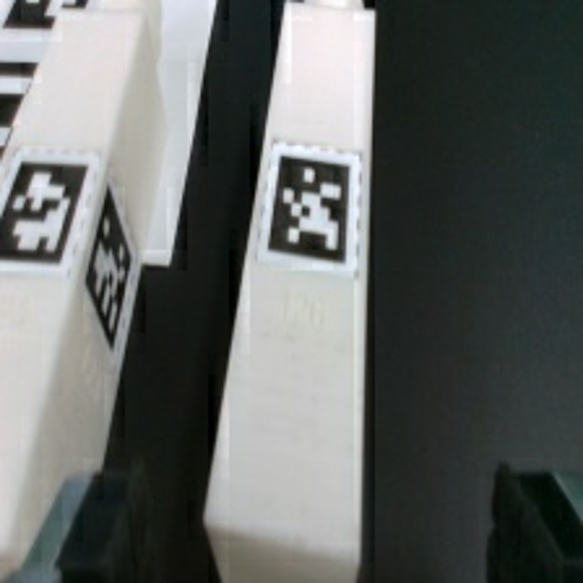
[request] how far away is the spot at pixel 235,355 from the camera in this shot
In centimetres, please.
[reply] 9.1 centimetres
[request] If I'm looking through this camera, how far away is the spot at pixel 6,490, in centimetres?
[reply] 8.1 centimetres
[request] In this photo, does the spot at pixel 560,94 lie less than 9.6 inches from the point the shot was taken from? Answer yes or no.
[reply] yes
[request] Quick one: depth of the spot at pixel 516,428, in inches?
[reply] 4.7 inches
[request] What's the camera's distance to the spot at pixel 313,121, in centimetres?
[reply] 12.0 centimetres
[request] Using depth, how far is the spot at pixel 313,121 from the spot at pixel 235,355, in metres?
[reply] 0.050 metres
